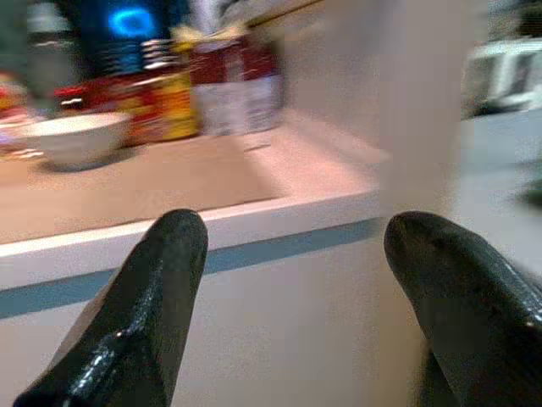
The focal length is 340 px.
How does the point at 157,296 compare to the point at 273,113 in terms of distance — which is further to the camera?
the point at 273,113

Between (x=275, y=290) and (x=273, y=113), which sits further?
(x=273, y=113)

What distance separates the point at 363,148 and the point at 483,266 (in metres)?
0.300

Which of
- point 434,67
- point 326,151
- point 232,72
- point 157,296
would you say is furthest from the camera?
point 232,72

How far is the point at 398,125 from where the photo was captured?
0.330 metres

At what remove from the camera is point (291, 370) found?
45.1 centimetres

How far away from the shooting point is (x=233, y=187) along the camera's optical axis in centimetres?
38.8

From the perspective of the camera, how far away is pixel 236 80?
0.595 meters

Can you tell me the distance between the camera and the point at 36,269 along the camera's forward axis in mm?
302

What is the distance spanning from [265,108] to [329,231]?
32.9cm

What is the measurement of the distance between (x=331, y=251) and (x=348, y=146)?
0.119 m

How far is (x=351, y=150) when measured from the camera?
377 millimetres

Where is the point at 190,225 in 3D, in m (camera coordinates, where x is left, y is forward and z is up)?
(0.021, 0.090, -0.007)

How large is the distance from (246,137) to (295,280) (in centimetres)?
29.3

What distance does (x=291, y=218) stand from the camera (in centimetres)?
34.2

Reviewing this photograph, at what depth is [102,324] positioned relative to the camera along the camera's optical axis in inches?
2.23

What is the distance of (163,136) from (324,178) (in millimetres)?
352

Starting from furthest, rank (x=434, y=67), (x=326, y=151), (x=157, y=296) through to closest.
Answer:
1. (x=326, y=151)
2. (x=434, y=67)
3. (x=157, y=296)

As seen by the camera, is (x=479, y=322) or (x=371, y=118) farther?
(x=371, y=118)

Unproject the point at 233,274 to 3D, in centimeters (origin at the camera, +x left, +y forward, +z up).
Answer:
(4.1, 36.6, -7.9)

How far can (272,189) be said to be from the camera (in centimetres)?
37.3

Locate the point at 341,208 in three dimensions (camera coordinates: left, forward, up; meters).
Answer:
(-0.072, 0.352, -0.009)

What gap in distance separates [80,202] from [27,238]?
80mm
